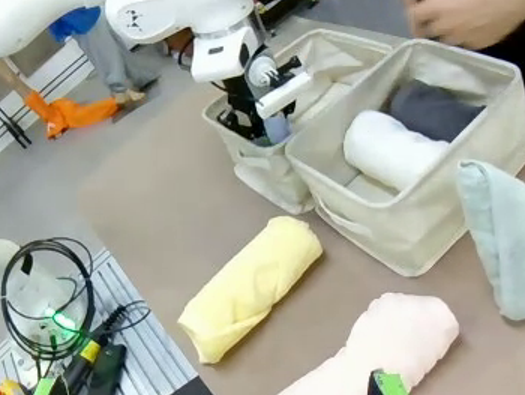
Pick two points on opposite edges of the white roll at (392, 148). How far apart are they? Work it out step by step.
True size ≈ 8.2 cm
Endpoints: (378, 180), (403, 127)
Size in pixels = √((403 - 378)² + (180 - 127)²) = 59 px
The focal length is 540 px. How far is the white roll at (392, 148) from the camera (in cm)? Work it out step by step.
Distance = focal length × true size / size in pixels = 540 × 8.2 / 59 = 75.1 cm
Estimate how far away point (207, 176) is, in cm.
102.4
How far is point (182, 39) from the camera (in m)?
3.75
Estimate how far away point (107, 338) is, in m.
1.09
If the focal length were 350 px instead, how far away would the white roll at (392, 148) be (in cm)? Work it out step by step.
Distance = focal length × true size / size in pixels = 350 × 8.2 / 59 = 48.6 cm
